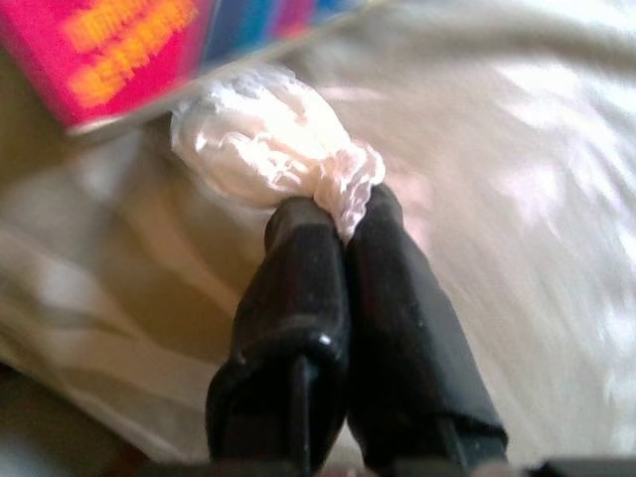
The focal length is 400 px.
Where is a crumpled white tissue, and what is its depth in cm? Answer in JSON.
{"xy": [263, 145], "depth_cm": 9.4}
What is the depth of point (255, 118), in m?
0.10
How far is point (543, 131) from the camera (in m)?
0.13
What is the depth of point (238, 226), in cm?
10.1
